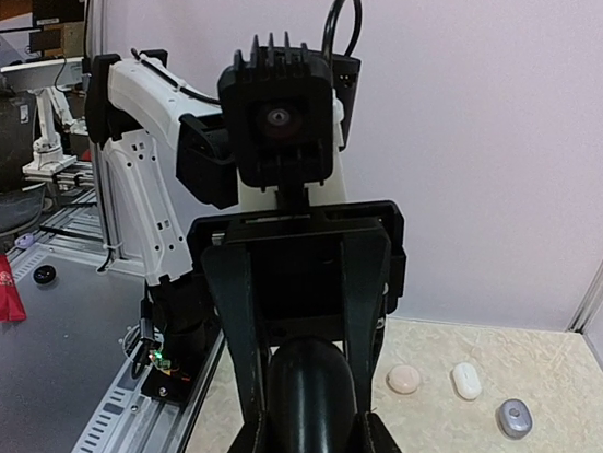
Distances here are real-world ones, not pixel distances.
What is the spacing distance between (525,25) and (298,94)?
54.4 centimetres

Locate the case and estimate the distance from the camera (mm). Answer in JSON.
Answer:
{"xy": [310, 404], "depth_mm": 83}

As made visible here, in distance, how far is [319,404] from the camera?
0.083 m

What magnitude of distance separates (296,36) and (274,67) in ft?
1.531

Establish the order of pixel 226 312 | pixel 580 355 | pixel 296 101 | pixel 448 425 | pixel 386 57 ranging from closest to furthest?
1. pixel 296 101
2. pixel 226 312
3. pixel 448 425
4. pixel 386 57
5. pixel 580 355

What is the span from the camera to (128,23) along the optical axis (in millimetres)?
518

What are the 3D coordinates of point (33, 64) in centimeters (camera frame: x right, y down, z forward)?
(-63.0, -38.5, 66.4)

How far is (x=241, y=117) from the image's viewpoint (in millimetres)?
114

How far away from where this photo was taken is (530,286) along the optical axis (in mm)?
641

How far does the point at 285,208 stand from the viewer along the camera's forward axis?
0.565ft

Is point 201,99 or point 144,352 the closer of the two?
point 201,99

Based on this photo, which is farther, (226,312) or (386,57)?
(386,57)

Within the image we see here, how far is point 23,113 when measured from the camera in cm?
164.2

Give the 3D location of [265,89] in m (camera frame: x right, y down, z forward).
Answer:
(-0.011, -0.041, 0.106)

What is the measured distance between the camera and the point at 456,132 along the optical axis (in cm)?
53.8

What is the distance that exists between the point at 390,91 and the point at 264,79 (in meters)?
0.471

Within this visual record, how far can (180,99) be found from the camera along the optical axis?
324 mm

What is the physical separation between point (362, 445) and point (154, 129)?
1.093ft
